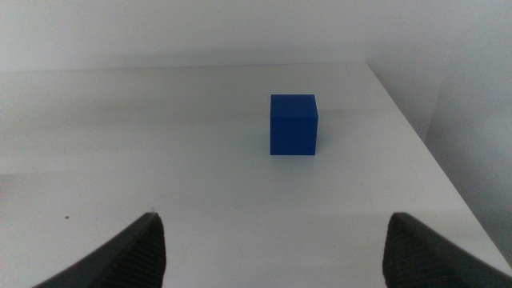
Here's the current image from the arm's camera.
How big is the gap between the gripper tips and the blue cube in cm?
Around 25.8 centimetres.
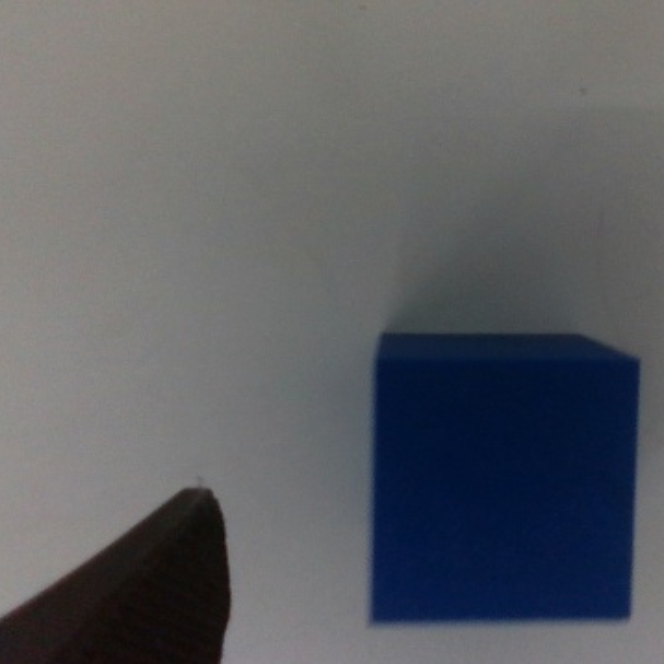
How big is the gap between the gripper tips and the blue cube in cm?
Around 3.3 centimetres.
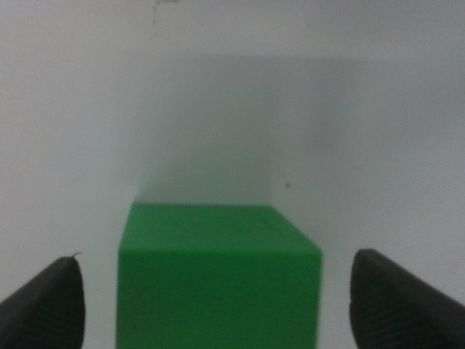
How big is the gap between the gripper tips and the green cube seen at column 219, row 276 in cm?
Around 0.8 centimetres.
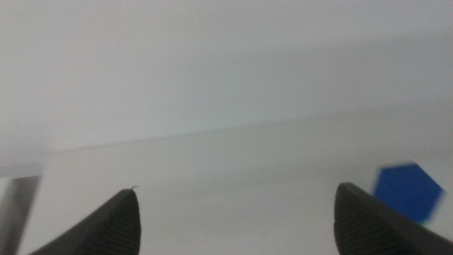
How big is the gap between the gripper tips and the blue cube in cm?
Around 31.5 centimetres.
